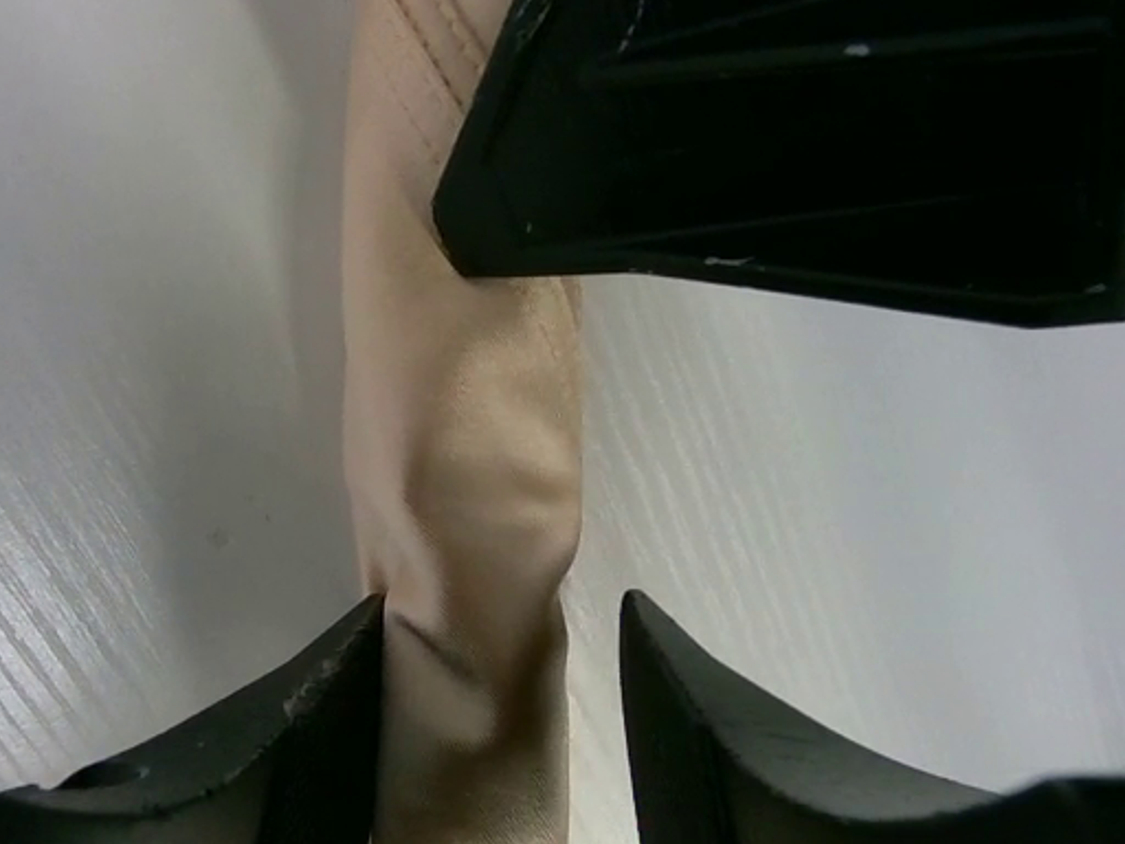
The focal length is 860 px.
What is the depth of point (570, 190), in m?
0.101
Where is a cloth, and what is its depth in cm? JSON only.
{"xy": [460, 368], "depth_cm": 12.2}
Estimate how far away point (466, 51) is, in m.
0.117
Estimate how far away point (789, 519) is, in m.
0.178
